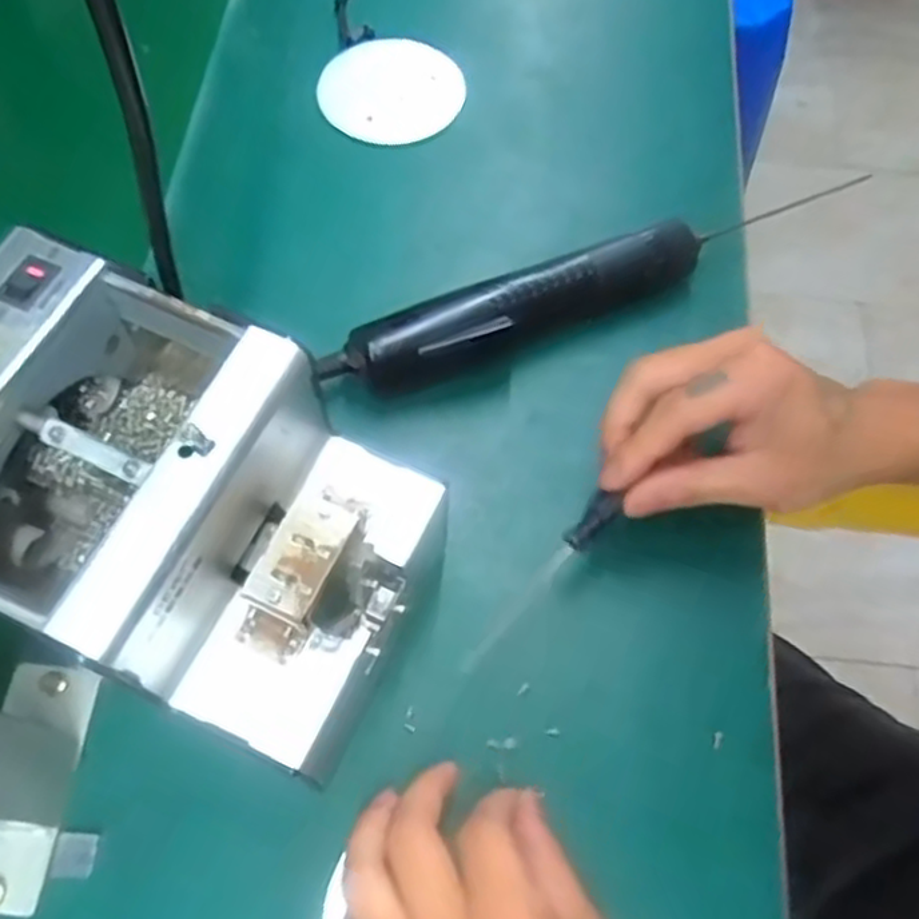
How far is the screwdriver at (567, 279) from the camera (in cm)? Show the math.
Opposite edges: (323, 380), (861, 175)
True span across the line of sight: about 32.5 cm
Span in pixels = sqrt((861 - 323)^2 + (380 - 175)^2) = 576 px
Focal length: about 860 px
Depth = focal length * true span / span in pixels = 860 * 32.5 / 576 = 48.5 cm
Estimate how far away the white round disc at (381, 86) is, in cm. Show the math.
Opposite edges: (315, 91), (466, 91)
True span across the line of sight: about 10.2 cm
Span in pixels = 466 - 315 = 151 px
Depth = focal length * true span / span in pixels = 860 * 10.2 / 151 = 58.1 cm
